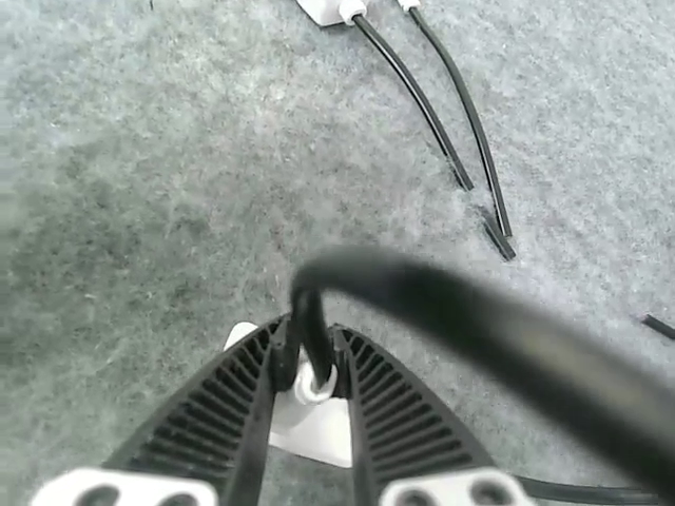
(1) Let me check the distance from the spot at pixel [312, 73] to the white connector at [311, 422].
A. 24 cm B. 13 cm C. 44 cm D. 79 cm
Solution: B.
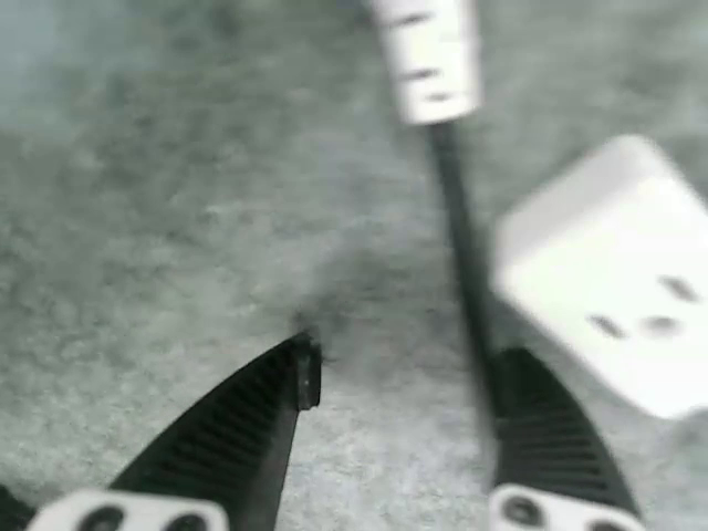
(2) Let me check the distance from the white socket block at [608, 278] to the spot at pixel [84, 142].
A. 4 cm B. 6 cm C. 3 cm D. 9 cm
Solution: D.
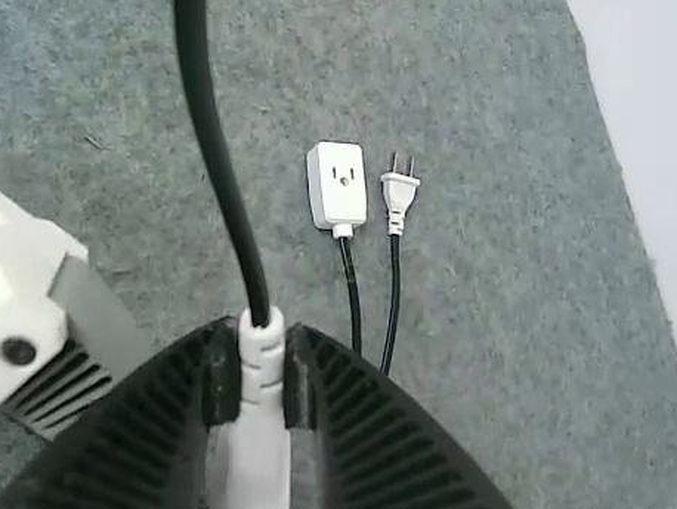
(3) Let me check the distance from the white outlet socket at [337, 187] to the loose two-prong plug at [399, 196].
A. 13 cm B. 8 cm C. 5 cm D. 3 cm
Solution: C.
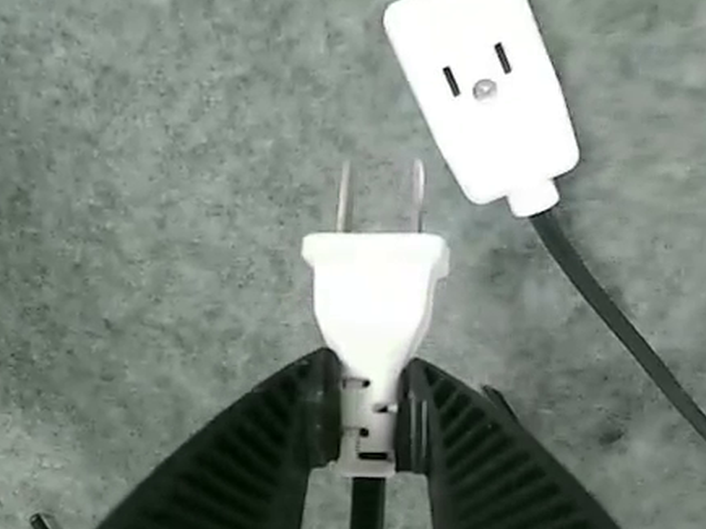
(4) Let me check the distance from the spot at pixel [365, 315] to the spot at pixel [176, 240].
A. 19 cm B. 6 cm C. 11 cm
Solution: C.
